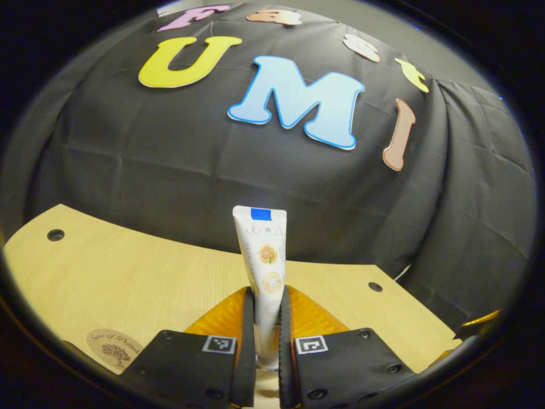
Of the spot at 378,139 and the spot at 131,295, the one with the larger depth is the spot at 378,139.
Relative to the camera, the spot at 335,306 sits at a depth of 33.4 centimetres.
The spot at 146,109 appears at a camera distance of 38.8 centimetres.
The 3D distance between the spot at 302,196 and the spot at 209,209 comes to 28.6 centimetres.
The direct distance between the spot at 335,306 and the spot at 378,139 works out to 62.4 centimetres.
The front-to-back separation from the spot at 209,209 back to the spot at 401,183 is 9.8 centimetres.
The estimated distance from the spot at 146,109 to the spot at 401,183 is 97.9 centimetres.
From the viewpoint of this photo, the spot at 302,196 is 55.6 centimetres away.
